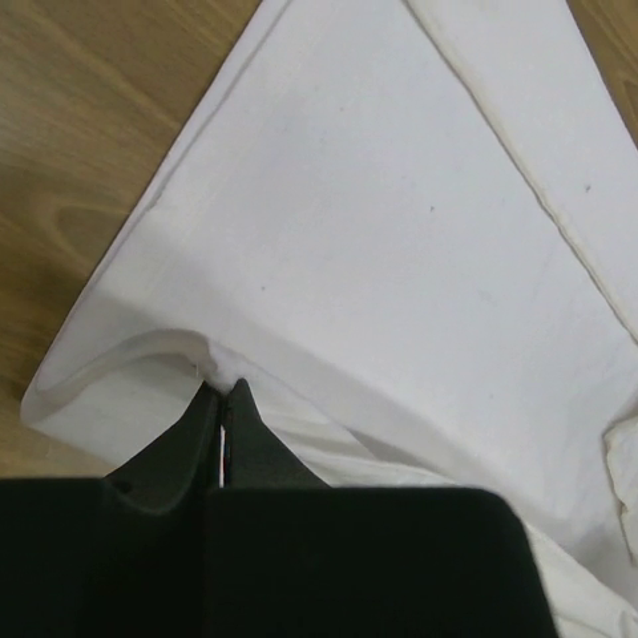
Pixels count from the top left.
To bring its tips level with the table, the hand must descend 7.9 centimeters.
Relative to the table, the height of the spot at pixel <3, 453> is 0.0 centimeters.
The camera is 20.8 centimeters above the table.
